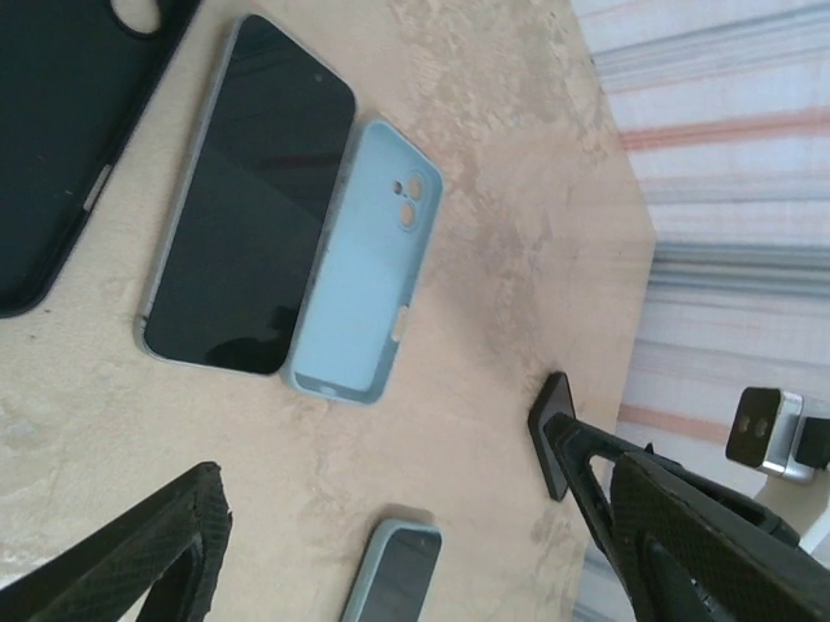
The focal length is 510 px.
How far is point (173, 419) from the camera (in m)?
0.207
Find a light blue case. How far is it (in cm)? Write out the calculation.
Pixel: (379, 226)
Opposite edges: (328, 397), (405, 139)
Apparent size = √((405 - 328)² + (397 - 139)²) = 269 px
Physical size ≈ 15.4 cm
Distance from the camera = focal length · physical size / apparent size = 510 · 15.4 / 269 = 29.2 cm
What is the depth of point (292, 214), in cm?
23.4
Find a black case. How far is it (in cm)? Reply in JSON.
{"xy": [79, 74], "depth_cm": 16.5}
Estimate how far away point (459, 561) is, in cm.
41.1
